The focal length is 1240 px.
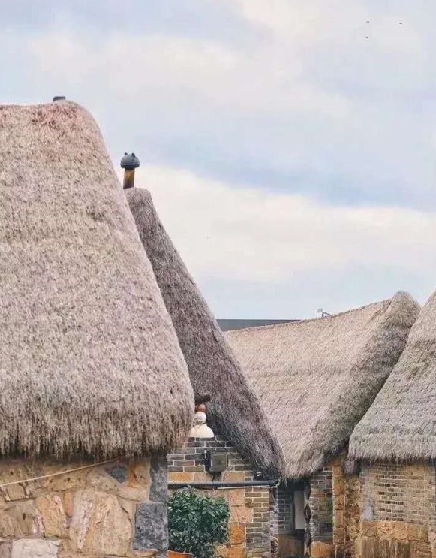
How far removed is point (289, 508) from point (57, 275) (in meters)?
16.3

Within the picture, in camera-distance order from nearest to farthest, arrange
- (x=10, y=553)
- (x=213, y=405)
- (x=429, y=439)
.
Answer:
(x=10, y=553), (x=213, y=405), (x=429, y=439)

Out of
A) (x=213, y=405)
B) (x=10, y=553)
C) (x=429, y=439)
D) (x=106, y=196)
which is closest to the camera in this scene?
(x=10, y=553)

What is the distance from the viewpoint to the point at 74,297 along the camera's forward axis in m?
10.2

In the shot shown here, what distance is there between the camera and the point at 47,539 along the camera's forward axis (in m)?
9.60

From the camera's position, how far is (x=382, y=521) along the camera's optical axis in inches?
915

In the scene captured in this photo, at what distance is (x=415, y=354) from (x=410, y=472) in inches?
110

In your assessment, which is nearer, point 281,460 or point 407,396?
point 281,460

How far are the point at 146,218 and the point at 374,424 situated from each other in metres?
7.09

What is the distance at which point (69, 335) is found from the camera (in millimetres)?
9976

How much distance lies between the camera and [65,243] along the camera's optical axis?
10647 millimetres

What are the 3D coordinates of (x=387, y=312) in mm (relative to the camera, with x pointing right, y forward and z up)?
(3609, 26251, -718)

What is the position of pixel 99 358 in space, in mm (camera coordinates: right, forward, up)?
(-948, 9884, -636)

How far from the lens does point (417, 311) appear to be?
2665 cm

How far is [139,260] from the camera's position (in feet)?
35.7

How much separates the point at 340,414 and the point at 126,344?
15.1m

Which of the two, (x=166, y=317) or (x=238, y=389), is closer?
(x=166, y=317)

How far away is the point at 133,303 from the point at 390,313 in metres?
16.4

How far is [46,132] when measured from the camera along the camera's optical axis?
11724mm

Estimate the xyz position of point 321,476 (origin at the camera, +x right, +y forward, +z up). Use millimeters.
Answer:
(2073, 24647, -3950)

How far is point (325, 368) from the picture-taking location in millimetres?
26494

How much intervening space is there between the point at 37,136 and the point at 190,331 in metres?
7.69

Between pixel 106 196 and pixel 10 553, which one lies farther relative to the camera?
pixel 106 196
